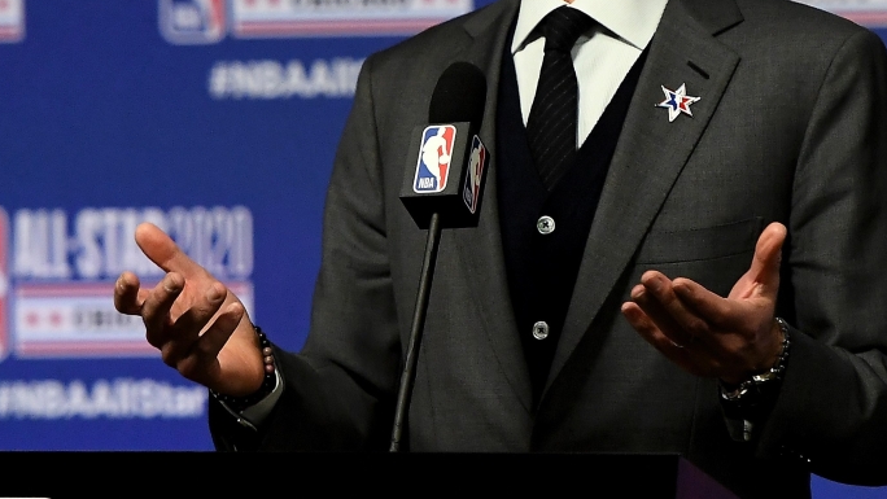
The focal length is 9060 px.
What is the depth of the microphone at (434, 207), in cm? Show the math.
Edge pixels: (466, 62), (390, 452)
Real size parallel to the image plane ≈ 29.9 cm
Size in pixels = √((466 - 390)² + (452 - 62)²) = 397 px
Distance = focal length · real size / size in pixels = 9060 · 29.9 / 397 = 682.4 cm
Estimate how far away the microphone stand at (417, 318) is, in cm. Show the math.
Edge pixels: (437, 212), (393, 453)
Real size parallel to the image plane ≈ 18.2 cm
Size in pixels = √((437 - 393)² + (453 - 212)²) = 245 px
Distance = focal length · real size / size in pixels = 9060 · 18.2 / 245 = 673.0 cm
